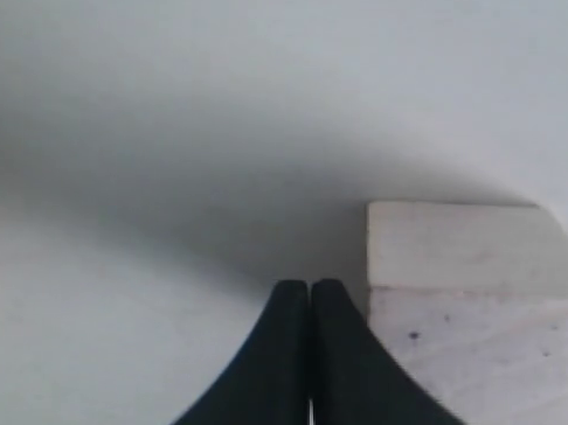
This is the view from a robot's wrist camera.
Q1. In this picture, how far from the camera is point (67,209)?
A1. 5.8 inches

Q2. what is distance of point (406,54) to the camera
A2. 4.8 inches

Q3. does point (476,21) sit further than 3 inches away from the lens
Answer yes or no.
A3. yes

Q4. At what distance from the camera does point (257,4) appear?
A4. 4.8 inches

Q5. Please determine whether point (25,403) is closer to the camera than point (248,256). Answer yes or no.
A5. no

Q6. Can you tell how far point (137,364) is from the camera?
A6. 6.4 inches

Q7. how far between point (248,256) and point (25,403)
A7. 3.3 inches

